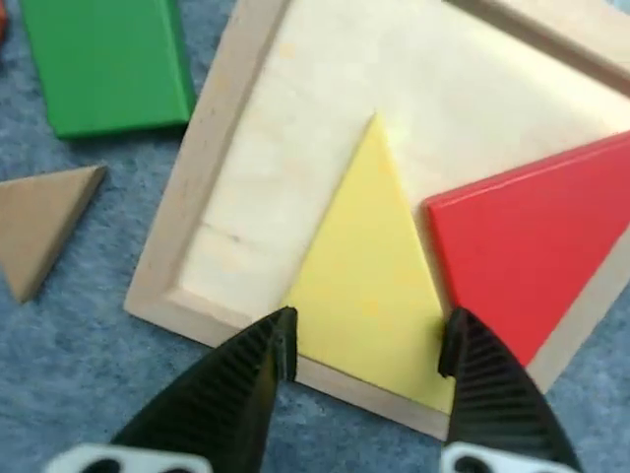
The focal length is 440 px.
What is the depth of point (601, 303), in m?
0.120
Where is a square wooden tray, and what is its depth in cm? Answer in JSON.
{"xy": [202, 158], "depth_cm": 11.0}
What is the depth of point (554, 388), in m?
0.137
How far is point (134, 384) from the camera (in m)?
0.141
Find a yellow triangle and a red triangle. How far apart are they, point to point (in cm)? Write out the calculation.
Yellow triangle: at (369, 285), depth ≈ 12.1 cm
Red triangle: at (533, 256), depth ≈ 11.5 cm
Offset in the image plane ≈ 4.2 cm
Depth offset = 12.1 - 11.5 = 0.6 cm
Total distance = √(offset in the image plane² + depth offset²) = √(4.2² + 0.6²) = 4.2 cm
